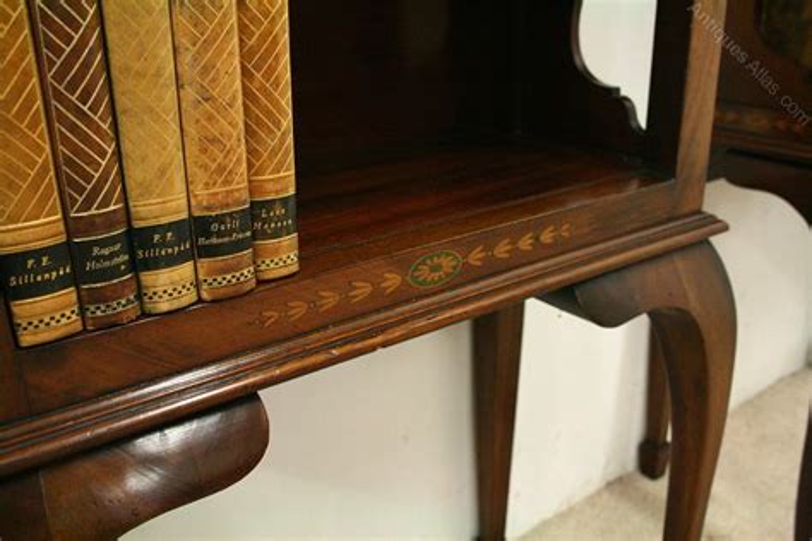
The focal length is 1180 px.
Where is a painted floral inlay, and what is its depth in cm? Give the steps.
Location: (418, 274)
Edges: (257, 322), (569, 230)
Apparent span = sqrt((569 - 257)^2 + (322 - 230)^2) = 325 px
Real span: about 21.7 cm
Distance from the camera = focal length * real span / apparent span = 1180 * 21.7 / 325 = 78.8 cm
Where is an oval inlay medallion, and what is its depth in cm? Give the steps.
Location: (435, 269)
Edges: (410, 279), (461, 257)
Apparent span = sqrt((461 - 410)^2 + (279 - 257)^2) = 56 px
Real span: about 3.7 cm
Distance from the camera = focal length * real span / apparent span = 1180 * 3.7 / 56 = 78.0 cm
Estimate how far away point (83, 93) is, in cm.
62.1
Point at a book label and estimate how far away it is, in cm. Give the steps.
Location: (163, 245)
Edges: (136, 255), (191, 237)
Apparent span = sqrt((191 - 136)^2 + (255 - 237)^2) = 58 px
Real span: about 3.3 cm
Distance from the camera = focal length * real span / apparent span = 1180 * 3.3 / 58 = 67.1 cm
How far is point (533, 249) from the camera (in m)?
0.84
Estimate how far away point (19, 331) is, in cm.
63.9
